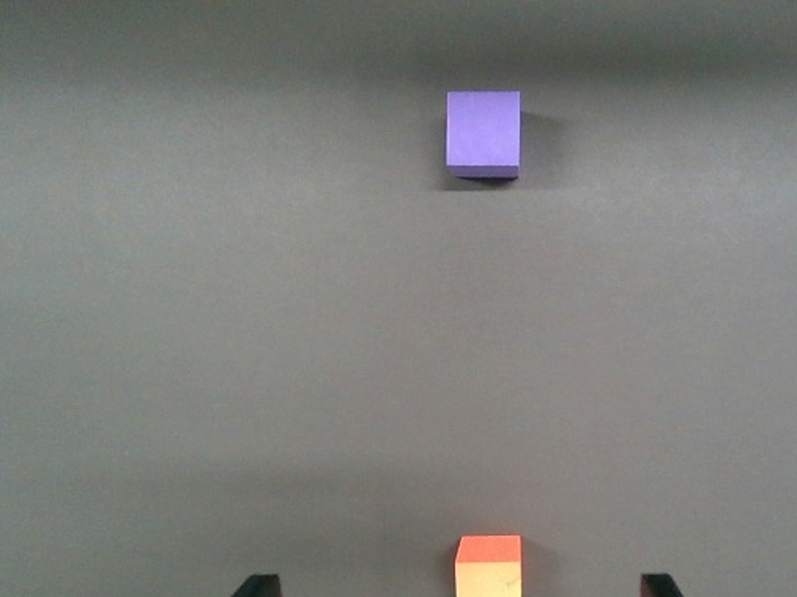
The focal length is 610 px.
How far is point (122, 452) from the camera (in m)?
0.634
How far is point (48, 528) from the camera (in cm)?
65.2
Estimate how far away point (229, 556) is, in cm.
64.7
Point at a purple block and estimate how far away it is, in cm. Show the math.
Location: (482, 118)
Opposite edges: (448, 134), (518, 134)
Size in the image = 518 - 448 = 70 px
True size: about 6.1 cm
Depth = focal length * true size / size in the image = 610 * 6.1 / 70 = 53.2 cm
